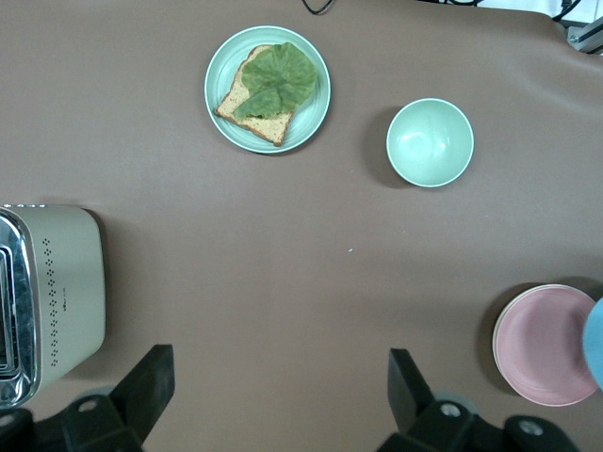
The distance from the camera to the toaster at (48, 293) comes out to 461 mm.
The depth of the pale pink plate at (546, 344) is 610 mm.
Looking through the camera, the point at (97, 224) is about 602 mm away.
The distance from the point at (53, 328) to the toaster at (48, 293) is 47 mm.
